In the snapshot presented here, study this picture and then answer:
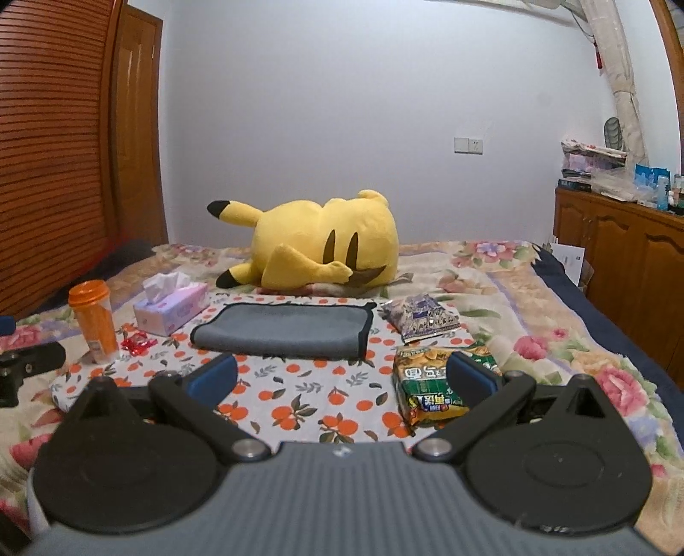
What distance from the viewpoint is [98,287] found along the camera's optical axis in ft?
1.355

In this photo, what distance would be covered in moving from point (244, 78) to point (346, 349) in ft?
6.137

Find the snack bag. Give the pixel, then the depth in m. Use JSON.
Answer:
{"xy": [432, 385], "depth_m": 0.351}

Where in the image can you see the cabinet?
(620,252)

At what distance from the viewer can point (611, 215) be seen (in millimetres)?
1036

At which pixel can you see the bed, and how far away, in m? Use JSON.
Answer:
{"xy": [556, 308], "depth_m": 0.634}

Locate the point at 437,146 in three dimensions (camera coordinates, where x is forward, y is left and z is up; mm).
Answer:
(1629, -530, 766)

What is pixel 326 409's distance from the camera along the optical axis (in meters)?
0.373

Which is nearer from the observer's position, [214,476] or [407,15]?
[214,476]

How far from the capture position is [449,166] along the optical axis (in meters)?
1.659

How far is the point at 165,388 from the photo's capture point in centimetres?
7.6

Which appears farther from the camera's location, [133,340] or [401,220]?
[401,220]

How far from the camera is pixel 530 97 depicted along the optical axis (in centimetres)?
142.0

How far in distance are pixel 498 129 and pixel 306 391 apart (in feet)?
5.899

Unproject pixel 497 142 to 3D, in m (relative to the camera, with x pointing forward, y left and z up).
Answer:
(1.561, -0.894, 0.808)

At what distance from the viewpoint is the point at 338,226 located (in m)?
0.770

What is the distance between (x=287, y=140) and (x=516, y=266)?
1439mm

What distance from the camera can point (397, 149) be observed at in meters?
1.667

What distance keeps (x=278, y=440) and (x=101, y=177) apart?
1.094m

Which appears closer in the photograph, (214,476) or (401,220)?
(214,476)
